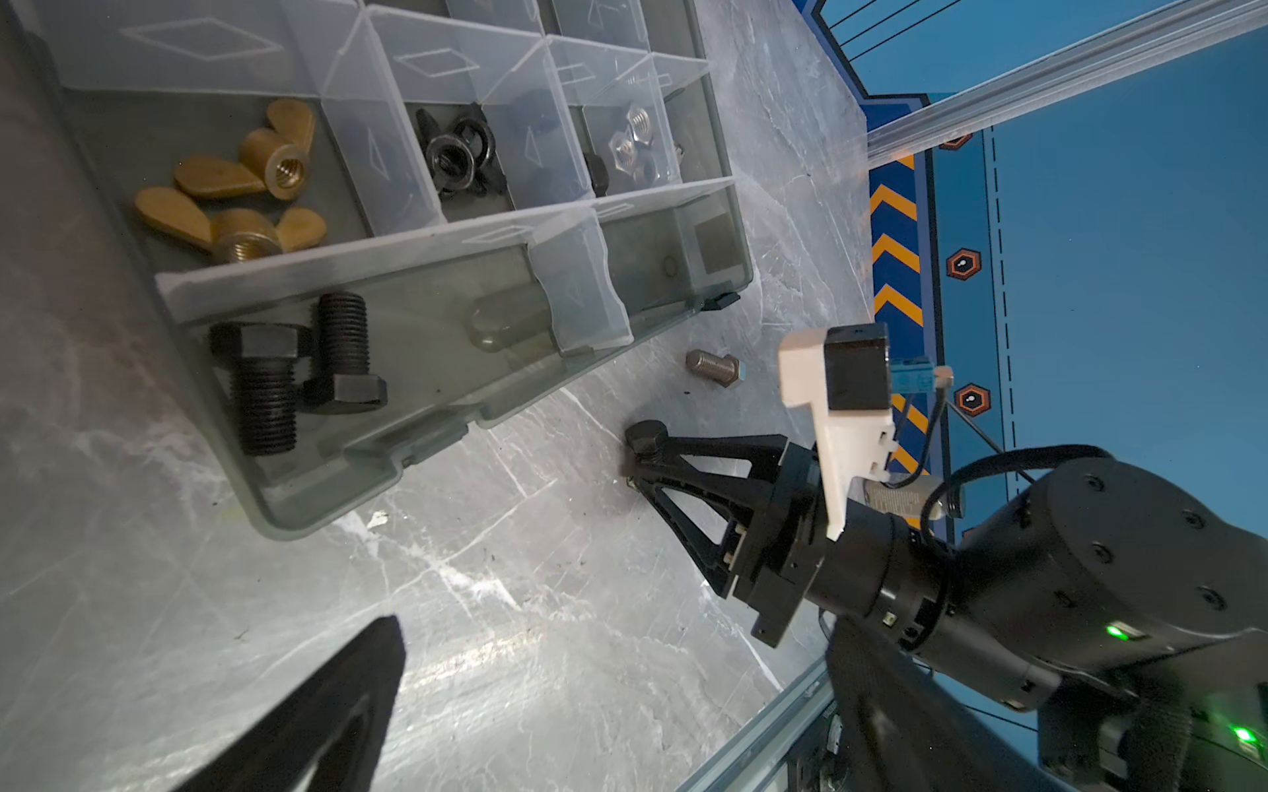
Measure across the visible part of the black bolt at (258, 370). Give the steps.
Real size: about 4.0 cm
Opposite edges: (255, 455), (261, 323)
Apparent size = sqrt((261 - 255)^2 + (455 - 323)^2) = 132 px
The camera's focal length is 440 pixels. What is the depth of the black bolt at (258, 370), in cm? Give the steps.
Depth = focal length * real size / apparent size = 440 * 4.0 / 132 = 13.3 cm
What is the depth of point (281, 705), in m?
0.071
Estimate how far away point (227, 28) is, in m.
0.124
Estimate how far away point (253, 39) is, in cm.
13.2
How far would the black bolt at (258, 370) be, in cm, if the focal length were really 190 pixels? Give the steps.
Depth = focal length * real size / apparent size = 190 * 4.0 / 132 = 5.8 cm
